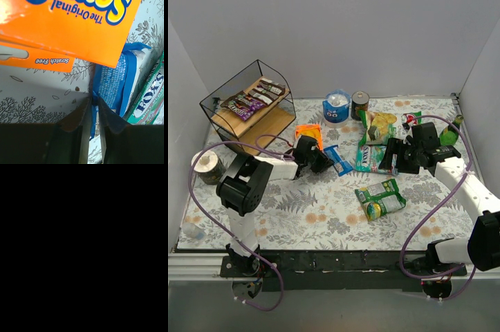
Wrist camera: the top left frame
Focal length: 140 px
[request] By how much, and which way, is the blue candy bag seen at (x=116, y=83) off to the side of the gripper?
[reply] right by 2.1 cm
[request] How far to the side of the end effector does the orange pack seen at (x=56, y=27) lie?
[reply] left by 1.3 cm
